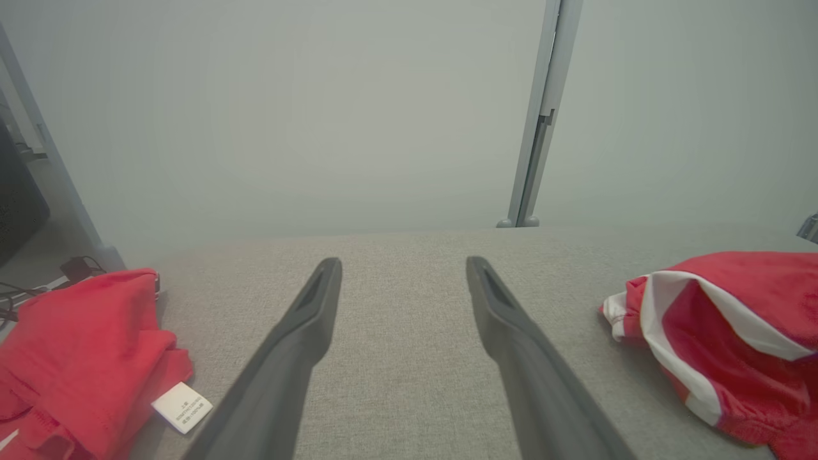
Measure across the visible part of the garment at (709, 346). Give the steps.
Real span ≈ 12.3 cm
Edge pixels: (709, 255), (709, 423)
Apparent span = 423 − 255 = 168 px
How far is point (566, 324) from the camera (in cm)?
29.6
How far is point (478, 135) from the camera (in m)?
0.69
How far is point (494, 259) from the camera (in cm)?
39.5
